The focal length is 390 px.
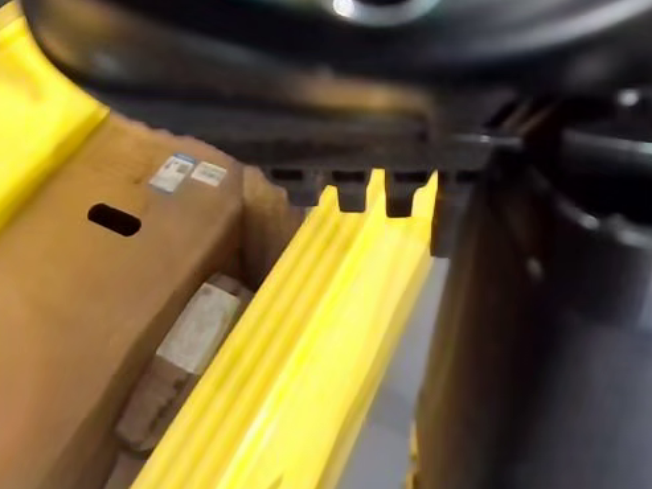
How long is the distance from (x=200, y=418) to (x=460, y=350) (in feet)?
0.732

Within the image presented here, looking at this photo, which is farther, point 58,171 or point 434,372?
point 58,171

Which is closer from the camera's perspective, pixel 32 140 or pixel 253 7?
pixel 253 7

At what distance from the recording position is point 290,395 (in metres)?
0.247

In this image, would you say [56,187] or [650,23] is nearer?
[650,23]

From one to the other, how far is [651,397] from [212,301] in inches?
19.92

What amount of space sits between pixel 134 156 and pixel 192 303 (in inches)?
8.45

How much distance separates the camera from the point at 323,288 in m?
0.258

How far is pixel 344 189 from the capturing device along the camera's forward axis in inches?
6.39

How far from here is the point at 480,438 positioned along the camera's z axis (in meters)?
0.054

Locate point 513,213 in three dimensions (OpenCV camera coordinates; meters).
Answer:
(0.025, -0.004, 0.049)

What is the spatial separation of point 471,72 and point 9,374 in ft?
1.919

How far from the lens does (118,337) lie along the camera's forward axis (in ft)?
1.547

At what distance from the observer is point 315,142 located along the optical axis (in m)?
0.066

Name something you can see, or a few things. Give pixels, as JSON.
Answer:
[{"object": "brown cardboard box", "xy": [46, 361]}]

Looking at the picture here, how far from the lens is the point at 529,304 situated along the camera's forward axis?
0.046 meters

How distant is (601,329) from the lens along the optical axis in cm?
4.1

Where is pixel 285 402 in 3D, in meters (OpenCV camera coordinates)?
(-0.024, 0.096, 0.243)
